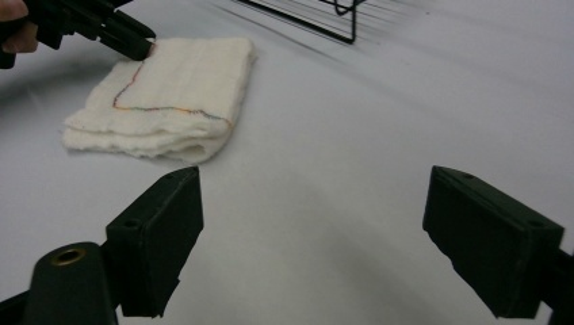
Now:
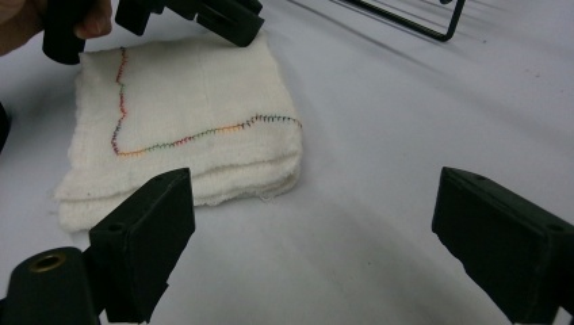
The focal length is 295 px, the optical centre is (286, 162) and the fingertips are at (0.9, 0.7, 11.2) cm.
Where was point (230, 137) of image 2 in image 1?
[179, 116]
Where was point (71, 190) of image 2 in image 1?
[75, 121]
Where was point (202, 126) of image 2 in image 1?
[167, 103]
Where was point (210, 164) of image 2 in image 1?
[157, 129]
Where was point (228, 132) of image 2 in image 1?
[179, 112]
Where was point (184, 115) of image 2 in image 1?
[162, 93]
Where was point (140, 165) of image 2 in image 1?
[120, 117]
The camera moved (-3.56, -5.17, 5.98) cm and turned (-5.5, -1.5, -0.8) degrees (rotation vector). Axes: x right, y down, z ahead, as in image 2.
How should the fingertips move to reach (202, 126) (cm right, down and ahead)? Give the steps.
In image 1: (167, 103)
Lens distortion: small
Without the rotation = (167, 103) rotated by (5.5, 1.5, 0.8) degrees = (174, 72)
Parallax in y = 72 − 126 = -54 px
Pixels from centre = 72 − 162 = -90 px
Depth = (focal length × move down − pixels from centre × move ahead) / parallax = (295 × (-5.17) − (-90) × 5.98) / (-54) = (-1525.15 − (-538.2)) / (-54) = -986.95 / (-54) = 18.3 cm
Right of the camera = (x − centre x) × depth / focal length = (202 − 286) × 18.3 / 295 = -5.2 cm
Down from the camera = (y − centre y) × depth / focal length = (126 − 162) × 18.3 / 295 = -2.2 cm
Offset = (right, down, depth) − fingertips = (-5.2, -2.2, 18.3) − (0.9, 0.7, 11.2) = (-6.1, -2.9, 7.1) cm
Between the fingers? no
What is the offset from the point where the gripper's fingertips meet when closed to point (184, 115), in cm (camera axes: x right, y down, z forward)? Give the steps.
In image 1: (162, 93)
Lens distortion: small
Without the rotation = (162, 93) rotated by (5.5, 1.5, 0.8) degrees = (169, 62)
Parallax in y = 62 − 115 = -53 px
Pixels from centre = 62 − 162 = -100 px
Depth = (focal length × move down − pixels from centre × move ahead) / parallax = (295 × (-5.17) − (-100) × 5.98) / (-53) = (-1525.15 − (-598)) / (-53) = -927.15 / (-53) = 17.5 cm
Right of the camera = (x − centre x) × depth / focal length = (184 − 286) × 17.5 / 295 = -6.1 cm
Down from the camera = (y − centre y) × depth / focal length = (115 − 162) × 17.5 / 295 = -2.8 cm
Offset = (right, down, depth) − fingertips = (-6.1, -2.8, 17.5) − (0.9, 0.7, 11.2) = (-7.0, -3.5, 6.3) cm
Between the fingers? no
